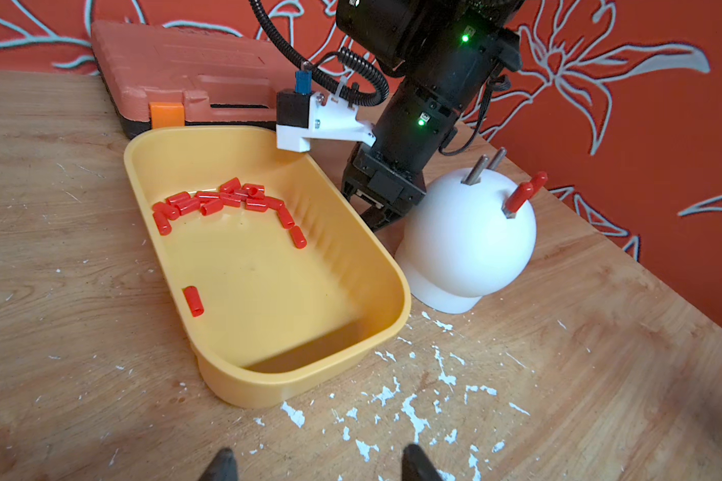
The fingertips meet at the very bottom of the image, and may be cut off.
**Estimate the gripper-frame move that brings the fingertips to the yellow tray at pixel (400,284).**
right 6.5 cm; down 4.2 cm; forward 17.0 cm

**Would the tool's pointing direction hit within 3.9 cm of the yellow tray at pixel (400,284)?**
nope

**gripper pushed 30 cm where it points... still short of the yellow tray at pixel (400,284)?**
nope

